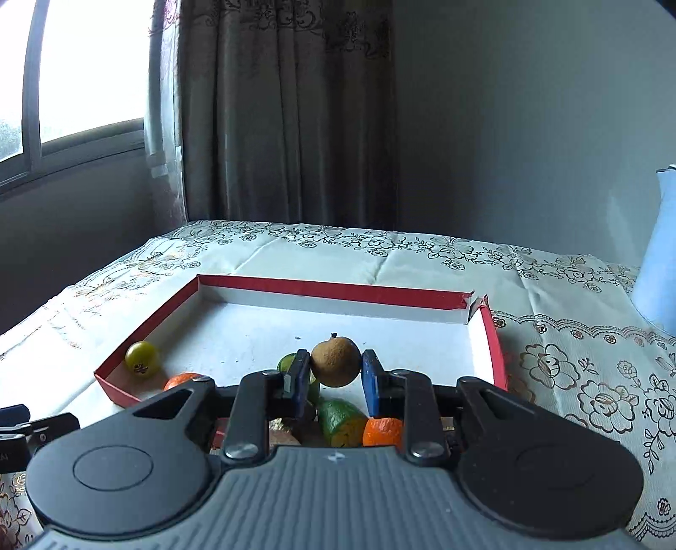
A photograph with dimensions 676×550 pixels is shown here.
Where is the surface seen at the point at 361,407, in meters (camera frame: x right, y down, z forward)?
(0.020, 0.094, 0.225)

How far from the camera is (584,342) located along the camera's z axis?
266 millimetres

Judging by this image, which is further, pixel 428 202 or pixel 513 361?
pixel 428 202

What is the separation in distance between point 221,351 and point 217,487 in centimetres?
25.3

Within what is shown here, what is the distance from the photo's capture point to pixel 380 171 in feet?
3.994

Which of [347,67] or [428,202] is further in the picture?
[428,202]

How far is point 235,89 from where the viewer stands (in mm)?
641

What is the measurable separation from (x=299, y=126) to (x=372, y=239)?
51.3cm

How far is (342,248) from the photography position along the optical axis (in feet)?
1.660

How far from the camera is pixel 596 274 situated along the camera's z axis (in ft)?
1.303

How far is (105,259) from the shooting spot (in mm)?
723

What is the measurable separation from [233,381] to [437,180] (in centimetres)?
108.7

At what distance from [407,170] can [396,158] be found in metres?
0.070

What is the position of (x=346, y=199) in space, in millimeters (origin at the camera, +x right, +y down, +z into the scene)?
(43, -306, 1148)

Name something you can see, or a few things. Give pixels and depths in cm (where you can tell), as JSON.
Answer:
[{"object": "round brown fruit", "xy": [336, 361]}, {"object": "red tray", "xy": [338, 290], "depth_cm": 32.5}]

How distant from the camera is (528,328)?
29.6 centimetres

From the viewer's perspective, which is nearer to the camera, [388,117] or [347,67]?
[347,67]

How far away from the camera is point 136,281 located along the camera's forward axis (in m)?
0.422
